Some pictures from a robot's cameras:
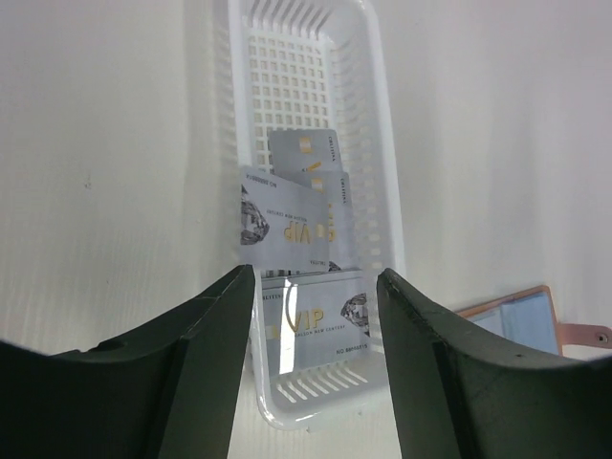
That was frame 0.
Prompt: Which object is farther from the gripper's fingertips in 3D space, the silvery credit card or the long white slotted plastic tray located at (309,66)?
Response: the long white slotted plastic tray

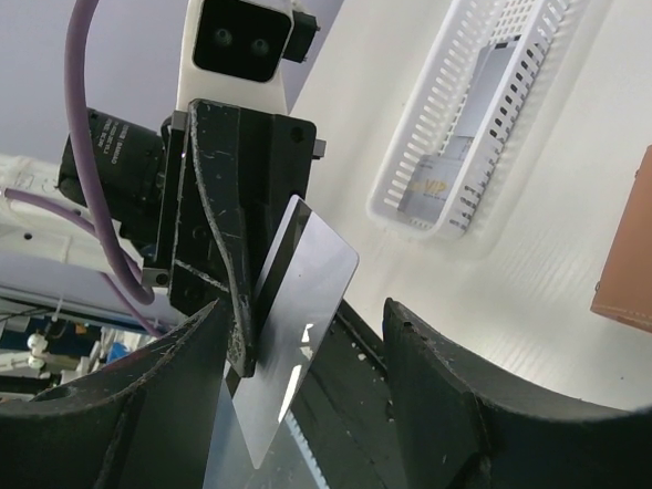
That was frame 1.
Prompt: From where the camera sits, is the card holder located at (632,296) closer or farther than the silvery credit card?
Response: farther

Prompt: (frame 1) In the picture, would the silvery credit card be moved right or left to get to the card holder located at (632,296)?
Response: right

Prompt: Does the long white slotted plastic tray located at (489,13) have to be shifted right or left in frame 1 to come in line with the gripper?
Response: left

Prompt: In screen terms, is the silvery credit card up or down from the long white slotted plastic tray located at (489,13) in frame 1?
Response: down

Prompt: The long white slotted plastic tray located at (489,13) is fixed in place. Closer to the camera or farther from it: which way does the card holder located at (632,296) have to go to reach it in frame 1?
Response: farther

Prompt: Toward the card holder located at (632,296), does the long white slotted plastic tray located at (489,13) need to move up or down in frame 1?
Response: down

